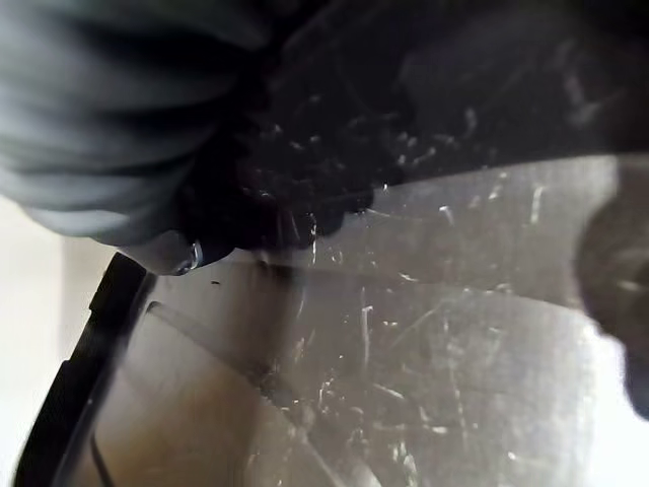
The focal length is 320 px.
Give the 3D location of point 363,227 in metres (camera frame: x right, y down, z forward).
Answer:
(0.015, -0.008, 0.086)

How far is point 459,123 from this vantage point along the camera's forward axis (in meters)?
0.064

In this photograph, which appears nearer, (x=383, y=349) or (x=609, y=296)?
(x=609, y=296)

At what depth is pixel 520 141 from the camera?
6.2 centimetres

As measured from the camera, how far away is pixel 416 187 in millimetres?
79

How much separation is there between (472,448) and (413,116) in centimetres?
6.6

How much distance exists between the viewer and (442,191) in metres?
0.074

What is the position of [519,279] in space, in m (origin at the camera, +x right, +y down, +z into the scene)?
(0.040, 0.004, 0.061)

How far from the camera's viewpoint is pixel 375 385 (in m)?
0.078

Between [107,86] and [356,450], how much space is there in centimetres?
9.0

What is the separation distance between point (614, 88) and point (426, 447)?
2.82 inches

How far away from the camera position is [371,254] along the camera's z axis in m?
0.084

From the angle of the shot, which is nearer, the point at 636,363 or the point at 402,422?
the point at 636,363

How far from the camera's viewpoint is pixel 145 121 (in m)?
0.060

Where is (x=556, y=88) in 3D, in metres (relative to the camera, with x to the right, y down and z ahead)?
(0.041, -0.028, 0.053)

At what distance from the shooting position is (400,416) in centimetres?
7.2

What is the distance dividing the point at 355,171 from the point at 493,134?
0.031 m

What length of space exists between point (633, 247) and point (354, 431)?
6.6cm

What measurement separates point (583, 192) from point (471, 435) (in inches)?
1.92

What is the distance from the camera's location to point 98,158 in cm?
6.2
